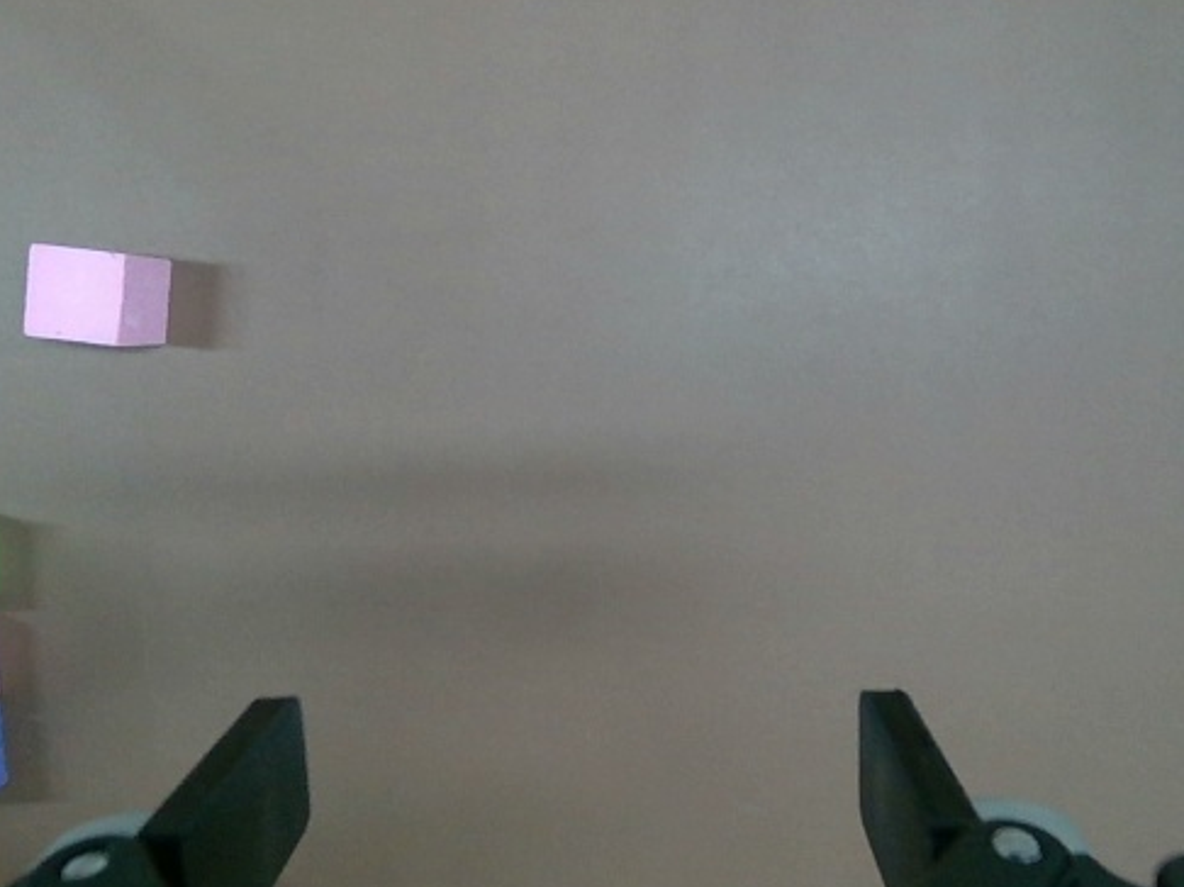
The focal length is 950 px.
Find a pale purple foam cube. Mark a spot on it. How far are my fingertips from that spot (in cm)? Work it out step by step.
Where the fingertips would meet: at (584, 705), depth ≈ 16.4 cm
Pale purple foam cube: at (101, 298), depth ≈ 59.8 cm
Ahead = object depth - fingertip depth = 59.8 - 16.4 = 43.4 cm
Right of the fingertips ≈ -33.7 cm
Down from the fingertips ≈ -10.0 cm
Distance = sqrt(ahead^2 + right^2 + down^2) = sqrt(43.4^2 + (-33.7)^2 + (-10.0)^2) = 55.9 cm
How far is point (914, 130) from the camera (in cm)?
63.3
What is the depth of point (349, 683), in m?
0.662
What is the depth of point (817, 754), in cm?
65.0
